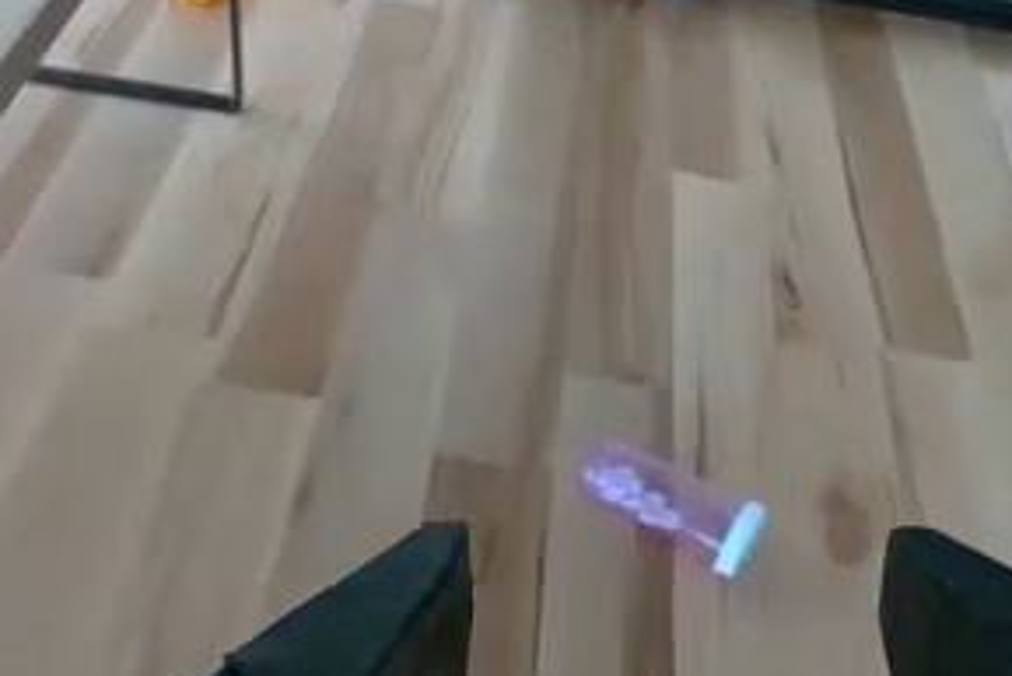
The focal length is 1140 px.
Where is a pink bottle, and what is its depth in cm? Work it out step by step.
Position in the image: (632, 481)
Edge pixels: (595, 452), (755, 548)
Apparent size = √((755 − 595)² + (548 − 452)²) = 187 px
True size ≈ 7.0 cm
Depth = focal length × true size / apparent size = 1140 × 7.0 / 187 = 42.7 cm
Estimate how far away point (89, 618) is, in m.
0.345
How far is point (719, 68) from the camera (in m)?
0.617
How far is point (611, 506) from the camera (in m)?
0.406
